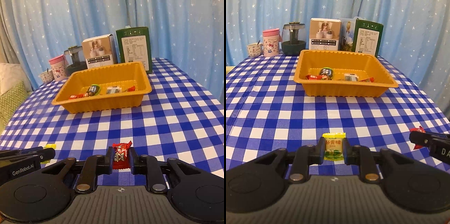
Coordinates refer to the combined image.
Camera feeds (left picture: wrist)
The camera depth at the red candy at (121, 155) is 13.0 cm.
Between pixel (114, 117) and the red candy at (121, 155), the distance is 20.8 cm.
Pixel (164, 47) is at a depth of 69.9 cm.
From pixel (164, 47) to pixel (208, 128) it is 65.9 cm.
Pixel (114, 117) has a depth from the camera of 33.6 cm.
In this image, the depth of pixel (133, 62) is roughly 49.0 cm.
Pixel (69, 26) is at a depth of 76.4 cm.
Pixel (133, 62) and pixel (92, 25) sit about 53.1 cm from each other.
